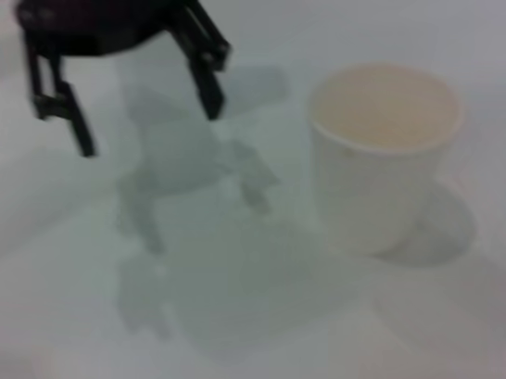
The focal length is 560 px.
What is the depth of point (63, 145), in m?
0.411
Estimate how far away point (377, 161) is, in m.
0.263
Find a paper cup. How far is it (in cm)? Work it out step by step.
Position in the image: (385, 120)
Endpoints: (328, 236), (406, 67)
Apparent size = √((406 − 328)² + (236 − 67)²) = 186 px
Physical size ≈ 10.4 cm
Depth = focal length × physical size / apparent size = 560 × 10.4 / 186 = 31.3 cm
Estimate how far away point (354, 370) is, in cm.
28.1
